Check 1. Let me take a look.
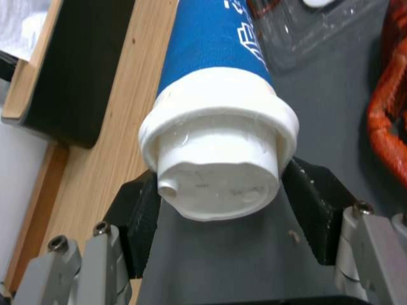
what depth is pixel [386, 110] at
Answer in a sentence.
It's about 12.3 cm away.
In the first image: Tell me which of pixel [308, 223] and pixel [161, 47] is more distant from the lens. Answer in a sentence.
Pixel [161, 47], it's more distant.
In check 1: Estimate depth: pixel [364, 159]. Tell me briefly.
Roughly 13.0 cm from the viewpoint.
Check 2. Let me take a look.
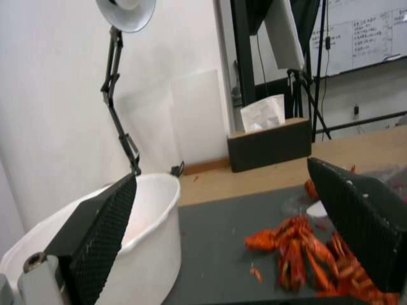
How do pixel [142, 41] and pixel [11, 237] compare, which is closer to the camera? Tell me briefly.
Closer: pixel [142, 41]
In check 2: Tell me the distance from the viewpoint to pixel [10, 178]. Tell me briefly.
About 75.8 cm from the camera.
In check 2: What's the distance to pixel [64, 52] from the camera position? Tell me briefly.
63.5 cm, roughly.
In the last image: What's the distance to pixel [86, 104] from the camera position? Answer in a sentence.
It's about 65.6 cm away.
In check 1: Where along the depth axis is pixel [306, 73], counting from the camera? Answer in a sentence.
That's 15.8 cm.
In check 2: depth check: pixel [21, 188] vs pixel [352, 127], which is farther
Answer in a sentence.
Pixel [352, 127], it's more distant.
